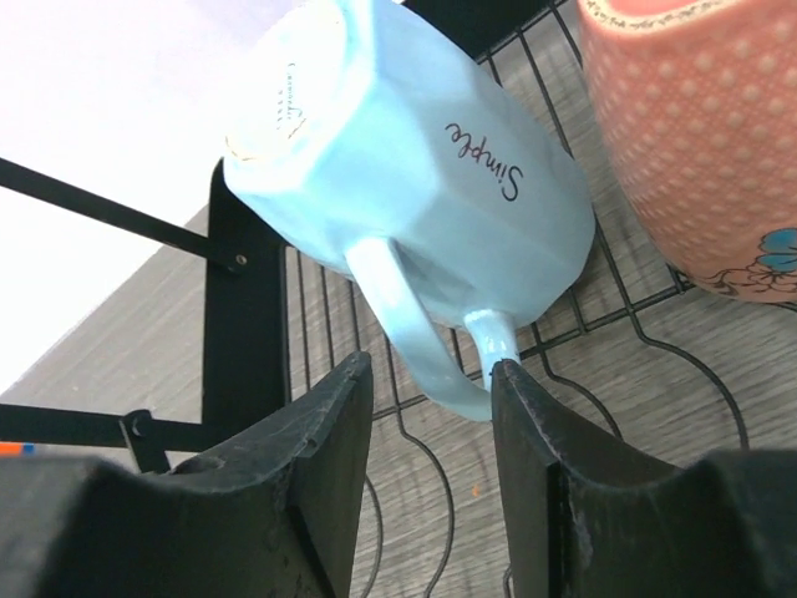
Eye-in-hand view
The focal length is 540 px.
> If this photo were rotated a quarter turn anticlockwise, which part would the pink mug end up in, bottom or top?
Top
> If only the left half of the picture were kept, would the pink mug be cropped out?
Yes
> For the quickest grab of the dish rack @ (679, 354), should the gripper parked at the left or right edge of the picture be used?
Right
